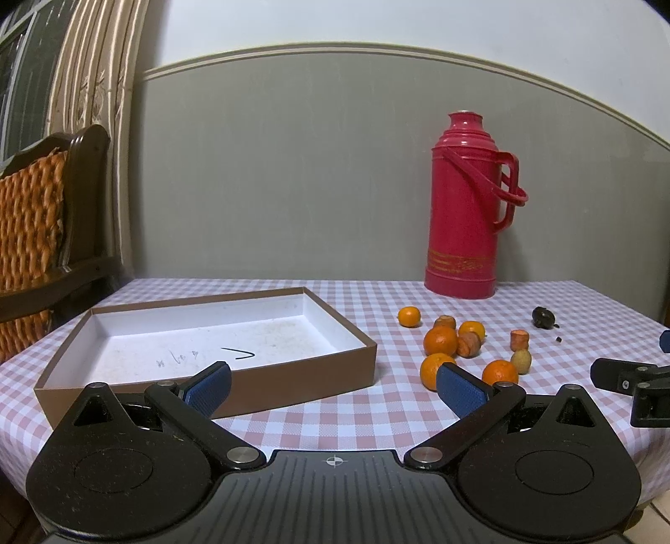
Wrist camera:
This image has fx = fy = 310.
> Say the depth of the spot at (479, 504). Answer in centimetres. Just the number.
4.2
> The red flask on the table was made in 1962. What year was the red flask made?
The red flask was made in 1962.
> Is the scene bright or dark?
Bright, evenly lit
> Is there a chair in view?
Yes, at the left
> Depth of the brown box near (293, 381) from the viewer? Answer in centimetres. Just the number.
26.2
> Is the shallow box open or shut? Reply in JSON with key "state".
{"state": "open"}
